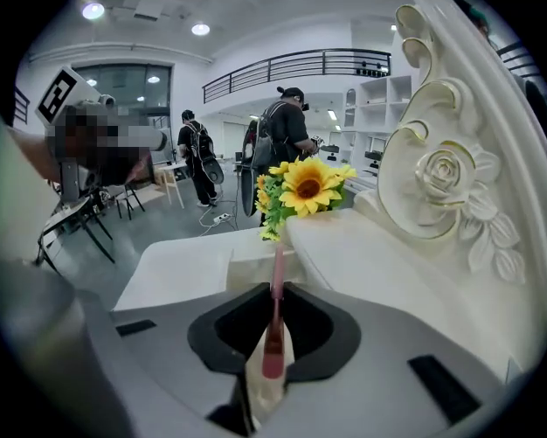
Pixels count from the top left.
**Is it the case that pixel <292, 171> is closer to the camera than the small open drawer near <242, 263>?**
no

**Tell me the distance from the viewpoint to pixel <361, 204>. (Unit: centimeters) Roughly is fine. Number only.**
19

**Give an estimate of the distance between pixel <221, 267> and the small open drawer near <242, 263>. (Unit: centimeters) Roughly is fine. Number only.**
9

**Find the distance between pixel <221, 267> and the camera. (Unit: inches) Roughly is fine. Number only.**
8

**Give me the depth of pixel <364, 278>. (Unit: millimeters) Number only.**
94

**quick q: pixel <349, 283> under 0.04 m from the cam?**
no

